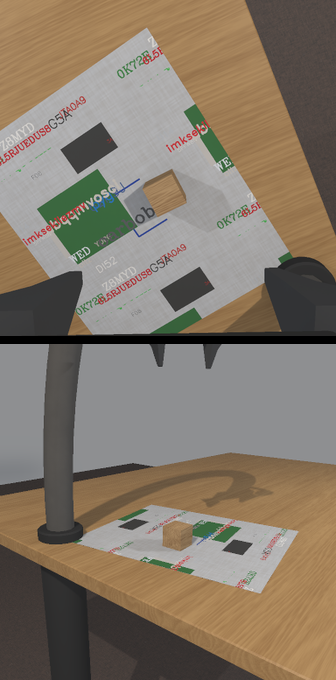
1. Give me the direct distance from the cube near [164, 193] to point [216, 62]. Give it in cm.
roughly 18.4 cm
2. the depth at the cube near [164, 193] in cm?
It's about 44.4 cm away.
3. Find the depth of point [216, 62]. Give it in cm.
45.6 cm or so.
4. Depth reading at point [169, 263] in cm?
Somewhere near 50.4 cm.
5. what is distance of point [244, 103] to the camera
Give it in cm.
Approximately 46.4 cm.
